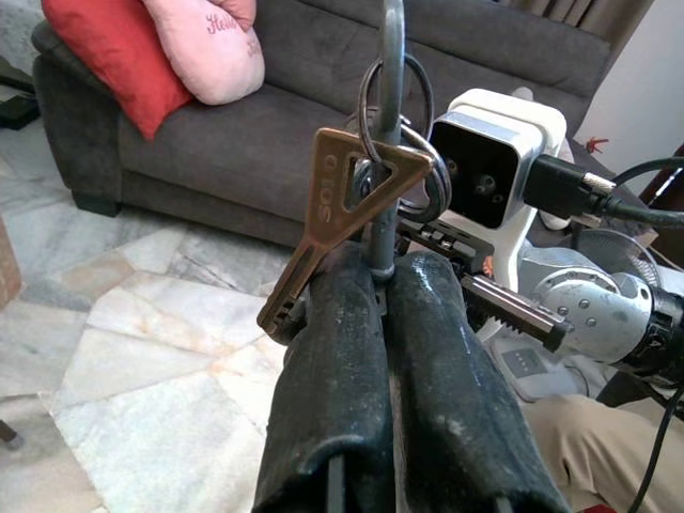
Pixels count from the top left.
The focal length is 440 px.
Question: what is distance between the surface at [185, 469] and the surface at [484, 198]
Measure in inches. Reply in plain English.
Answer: Estimated: 37.7 inches.

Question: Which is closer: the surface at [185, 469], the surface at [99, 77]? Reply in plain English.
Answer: The surface at [185, 469] is closer.

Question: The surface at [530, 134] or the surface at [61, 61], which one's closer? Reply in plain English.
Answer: Should be the surface at [530, 134].

